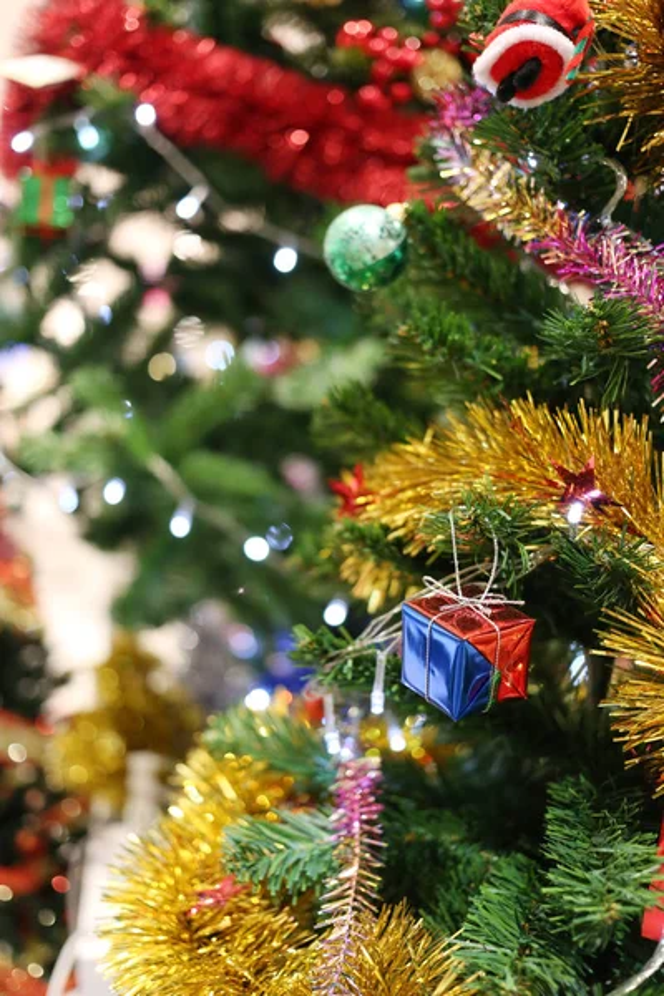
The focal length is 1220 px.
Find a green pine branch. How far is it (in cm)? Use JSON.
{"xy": [595, 865], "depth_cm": 50.7}
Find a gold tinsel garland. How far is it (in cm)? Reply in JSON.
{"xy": [243, 915], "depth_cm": 58.0}
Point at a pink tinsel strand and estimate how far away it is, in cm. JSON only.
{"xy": [352, 872], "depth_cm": 56.3}
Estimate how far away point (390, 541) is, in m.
0.620
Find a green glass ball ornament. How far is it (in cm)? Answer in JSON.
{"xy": [366, 248], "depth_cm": 65.3}
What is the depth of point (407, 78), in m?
0.931
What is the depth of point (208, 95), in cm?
92.5
